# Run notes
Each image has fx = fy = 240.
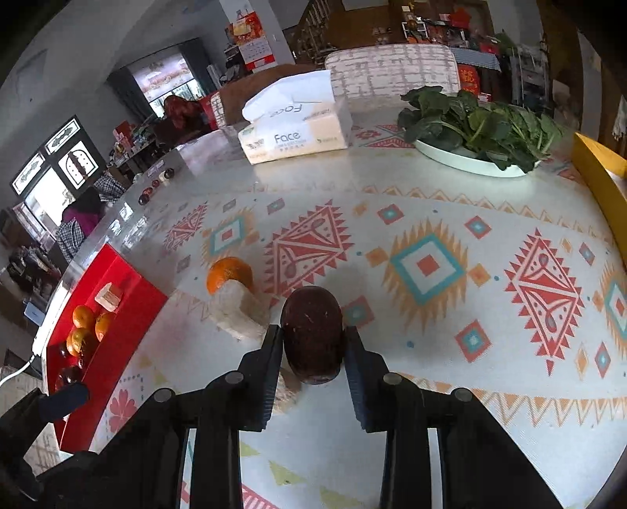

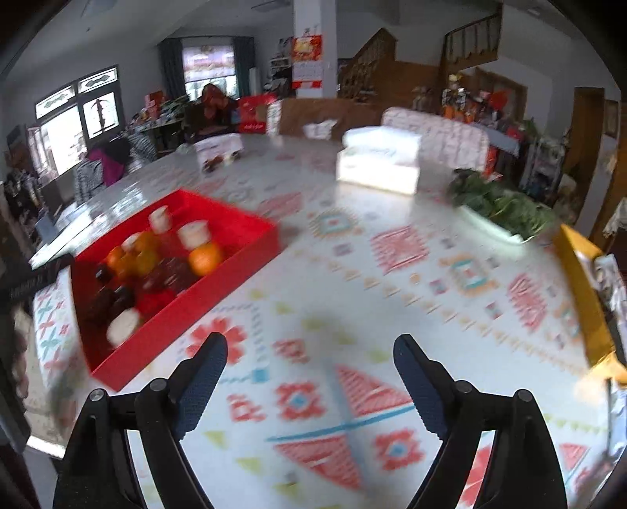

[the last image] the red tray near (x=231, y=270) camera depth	21.4 cm.
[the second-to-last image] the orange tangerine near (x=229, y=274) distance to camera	15.0 cm.
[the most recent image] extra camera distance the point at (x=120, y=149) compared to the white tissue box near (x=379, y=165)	41.5 cm.
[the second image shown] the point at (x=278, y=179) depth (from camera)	43.3 cm.
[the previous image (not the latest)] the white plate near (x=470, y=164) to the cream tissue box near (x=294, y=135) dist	20.3 cm.
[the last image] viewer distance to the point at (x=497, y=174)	198.5 cm.
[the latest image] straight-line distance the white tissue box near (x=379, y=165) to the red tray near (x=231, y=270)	30.0 cm.
